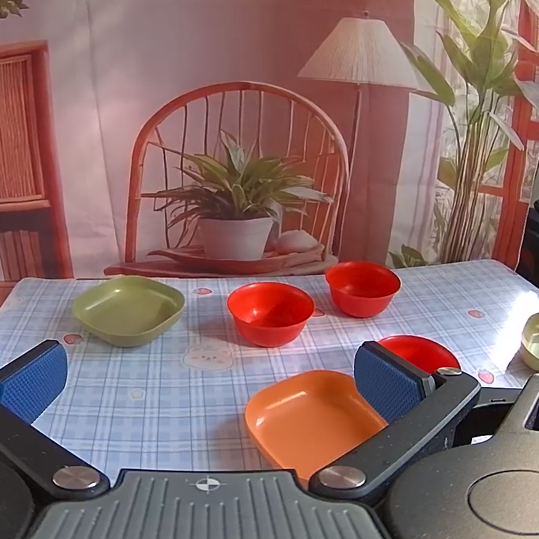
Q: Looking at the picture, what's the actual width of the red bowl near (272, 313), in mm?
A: 109 millimeters
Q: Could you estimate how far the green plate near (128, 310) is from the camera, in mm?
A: 670 millimeters
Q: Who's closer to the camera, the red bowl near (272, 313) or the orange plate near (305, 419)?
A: the orange plate
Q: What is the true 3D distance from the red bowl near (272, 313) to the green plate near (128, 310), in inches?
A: 8.5 inches
